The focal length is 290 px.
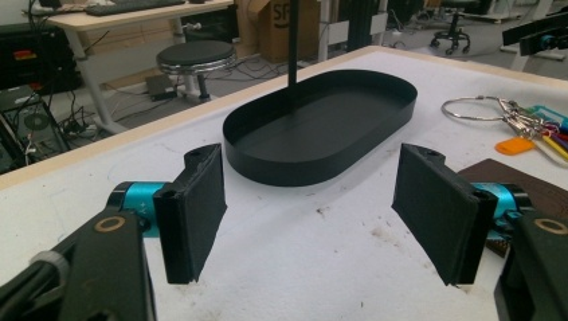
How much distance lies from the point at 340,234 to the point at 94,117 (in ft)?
6.179

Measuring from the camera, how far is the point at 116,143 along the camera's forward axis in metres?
0.366

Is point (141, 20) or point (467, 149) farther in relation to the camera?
point (141, 20)

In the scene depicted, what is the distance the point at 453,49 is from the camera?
2.596 metres

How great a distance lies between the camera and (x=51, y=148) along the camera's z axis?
134.7 centimetres

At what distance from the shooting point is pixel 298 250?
0.226 meters

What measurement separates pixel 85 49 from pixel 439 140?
1740 mm

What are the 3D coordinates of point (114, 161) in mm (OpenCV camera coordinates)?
(-194, 2, 332)

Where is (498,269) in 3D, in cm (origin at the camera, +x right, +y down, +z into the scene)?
(15.5, 7.8, 20.7)

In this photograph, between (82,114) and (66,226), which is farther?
(82,114)

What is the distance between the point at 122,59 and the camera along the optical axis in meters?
1.557

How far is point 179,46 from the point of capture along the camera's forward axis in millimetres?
1222

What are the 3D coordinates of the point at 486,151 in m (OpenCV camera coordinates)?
(0.231, -0.011, 0.328)

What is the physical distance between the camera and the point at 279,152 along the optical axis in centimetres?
33.7

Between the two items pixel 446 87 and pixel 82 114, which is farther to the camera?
pixel 82 114

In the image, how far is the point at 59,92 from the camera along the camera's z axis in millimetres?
1917

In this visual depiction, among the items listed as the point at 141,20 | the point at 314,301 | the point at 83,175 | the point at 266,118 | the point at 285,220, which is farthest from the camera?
the point at 141,20

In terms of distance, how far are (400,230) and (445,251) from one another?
170 mm

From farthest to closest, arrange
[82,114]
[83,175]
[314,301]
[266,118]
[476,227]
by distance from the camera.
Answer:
1. [82,114]
2. [266,118]
3. [83,175]
4. [314,301]
5. [476,227]

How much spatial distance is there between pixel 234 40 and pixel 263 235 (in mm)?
2664

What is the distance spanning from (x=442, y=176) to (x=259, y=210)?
0.197m

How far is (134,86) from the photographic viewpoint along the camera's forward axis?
223.9 cm

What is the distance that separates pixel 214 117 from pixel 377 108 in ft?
0.780
